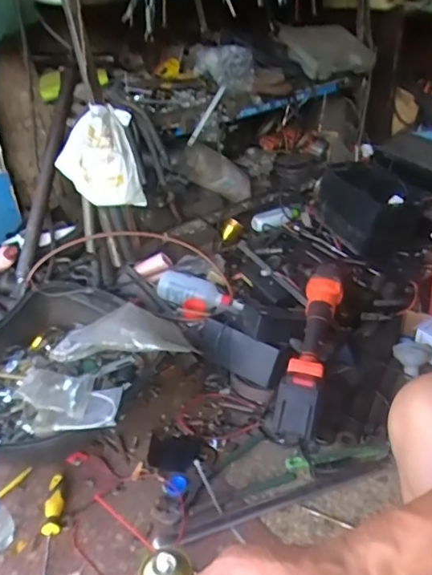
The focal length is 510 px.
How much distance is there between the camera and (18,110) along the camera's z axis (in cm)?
146.7

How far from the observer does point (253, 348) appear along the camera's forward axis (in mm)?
1036

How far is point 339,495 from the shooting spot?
860 mm

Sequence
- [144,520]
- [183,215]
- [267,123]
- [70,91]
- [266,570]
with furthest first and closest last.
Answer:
[267,123] > [183,215] > [70,91] > [144,520] > [266,570]

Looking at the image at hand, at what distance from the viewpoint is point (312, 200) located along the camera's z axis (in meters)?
1.666

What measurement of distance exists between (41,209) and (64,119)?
0.233 meters

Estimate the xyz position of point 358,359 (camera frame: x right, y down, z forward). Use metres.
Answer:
(0.310, 0.157, 1.105)

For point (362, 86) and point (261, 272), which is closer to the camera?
point (261, 272)

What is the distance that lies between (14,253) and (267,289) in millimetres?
657

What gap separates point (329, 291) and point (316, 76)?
2.289 ft

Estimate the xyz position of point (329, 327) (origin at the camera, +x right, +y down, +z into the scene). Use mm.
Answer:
(248, 87, 1107)

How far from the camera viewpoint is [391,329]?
1.165 m

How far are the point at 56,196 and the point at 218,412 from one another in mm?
841

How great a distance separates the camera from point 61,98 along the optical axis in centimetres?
131.7

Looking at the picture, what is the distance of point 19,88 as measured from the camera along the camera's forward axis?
1.434m

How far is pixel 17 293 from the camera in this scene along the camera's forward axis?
126.0 cm

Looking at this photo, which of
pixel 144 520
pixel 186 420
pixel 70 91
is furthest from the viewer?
pixel 70 91

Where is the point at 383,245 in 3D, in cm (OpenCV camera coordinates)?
(41.5, -10.4, 124.7)

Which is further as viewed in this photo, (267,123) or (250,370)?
(267,123)

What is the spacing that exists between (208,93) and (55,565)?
109.8cm

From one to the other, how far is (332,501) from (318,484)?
1.36 inches

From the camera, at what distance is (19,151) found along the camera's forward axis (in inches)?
59.55

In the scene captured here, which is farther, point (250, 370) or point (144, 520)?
point (250, 370)
